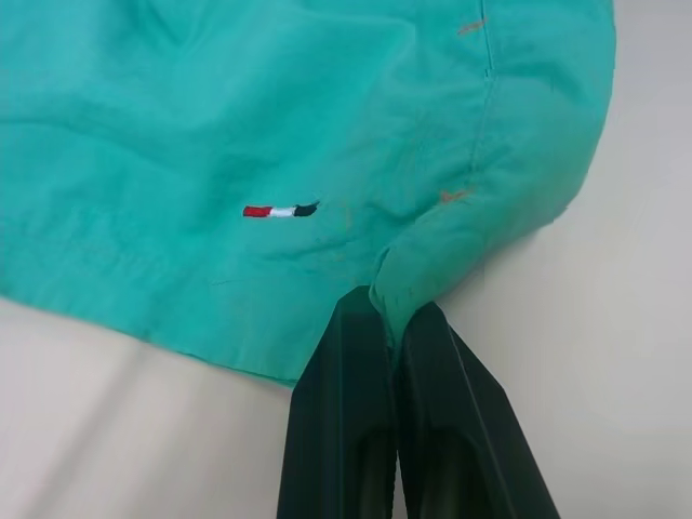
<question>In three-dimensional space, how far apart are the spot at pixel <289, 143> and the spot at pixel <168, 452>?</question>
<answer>88 mm</answer>
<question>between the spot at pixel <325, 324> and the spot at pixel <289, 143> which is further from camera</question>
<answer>the spot at pixel <289, 143></answer>
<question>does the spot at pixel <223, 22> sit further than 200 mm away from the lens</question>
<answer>no</answer>
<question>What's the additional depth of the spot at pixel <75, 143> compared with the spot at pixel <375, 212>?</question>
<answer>34 mm</answer>
